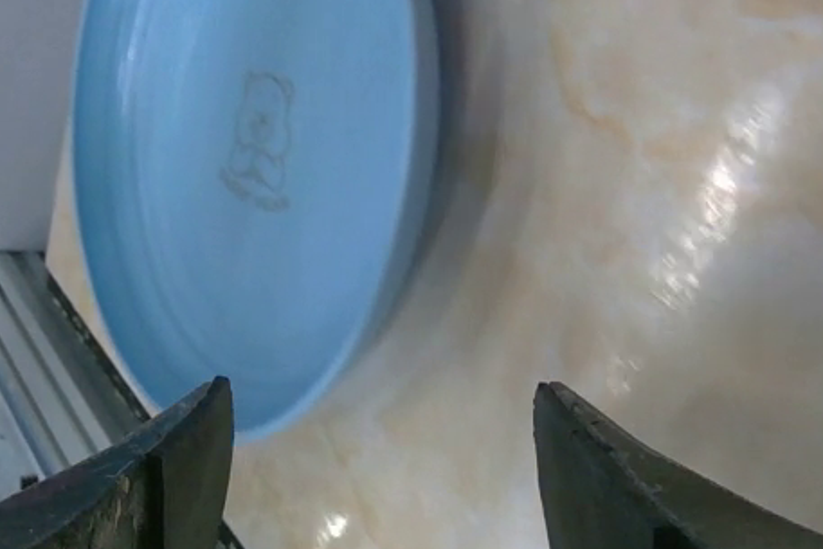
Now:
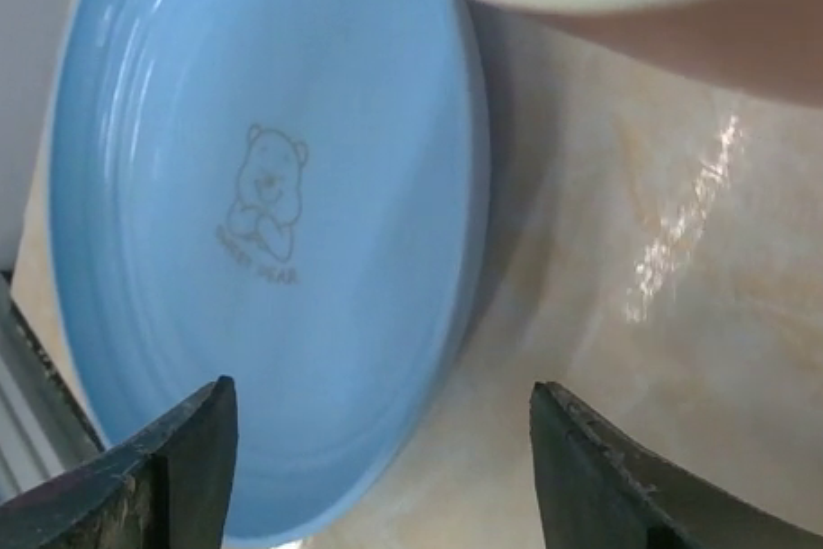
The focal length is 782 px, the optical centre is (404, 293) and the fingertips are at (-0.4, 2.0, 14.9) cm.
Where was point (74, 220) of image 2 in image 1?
[96, 177]
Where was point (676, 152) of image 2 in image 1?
[593, 42]
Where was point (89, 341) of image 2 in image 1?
[114, 296]
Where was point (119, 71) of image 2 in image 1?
[132, 32]
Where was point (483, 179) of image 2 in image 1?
[431, 83]
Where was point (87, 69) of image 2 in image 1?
[104, 34]
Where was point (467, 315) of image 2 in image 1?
[425, 217]
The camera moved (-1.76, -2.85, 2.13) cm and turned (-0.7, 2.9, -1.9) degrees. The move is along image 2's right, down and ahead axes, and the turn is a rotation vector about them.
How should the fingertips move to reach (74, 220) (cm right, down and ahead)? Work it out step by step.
Same point in image 1: (96, 177)
Lens distortion: small
Without the rotation = (96, 177) rotated by (0.7, -2.9, 1.9) degrees = (53, 154)
Parallax in y = 154 − 220 = -66 px
Pixels from centre = 154 − 293 = -139 px
Depth = (focal length × move down − pixels from centre × move ahead) ÷ parallax = (782 × (-2.85) − (-139) × 2.13) ÷ (-66) = (-2228.7 − (-296.07)) ÷ (-66) = -1932.63 ÷ (-66) = 29.3 cm
Right of the camera = (x − centre x) × depth ÷ focal length = (74 − 404) × 29.3 ÷ 782 = -12.4 cm
Down from the camera = (y − centre y) × depth ÷ focal length = (220 − 293) × 29.3 ÷ 782 = -2.7 cm
From the fingertips = (right, down, depth) − fingertips = (-12.4, -2.7, 29.3) − (-0.4, 2.0, 14.9) = (-12.0, -4.7, 14.4) cm
Between the fingers? no
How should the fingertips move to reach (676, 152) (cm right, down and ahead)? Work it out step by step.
Same point in image 1: (593, 42)
Lens distortion: small
Without the rotation = (593, 42) rotated by (0.7, -2.9, 1.9) degrees = (561, 40)
Parallax in x = 561 − 676 = -115 px
Pixels from centre = 561 − 404 = 157 px
Depth = (focal length × move right − pixels from centre × move ahead) ÷ parallax = (782 × (-1.76) − 157 × 2.13) ÷ (-115) = (-1376.32 − 334.41) ÷ (-115) = -1710.73 ÷ (-115) = 14.9 cm
Right of the camera = (x − centre x) × depth ÷ focal length = (676 − 404) × 14.9 ÷ 782 = 5.2 cm
Down from the camera = (y − centre y) × depth ÷ focal length = (152 − 293) × 14.9 ÷ 782 = -2.7 cm
From the fingertips = (right, down, depth) − fingertips = (5.2, -2.7, 14.9) − (-0.4, 2.0, 14.9) = (5.6, -4.7, 0.0) cm
Between the fingers? no
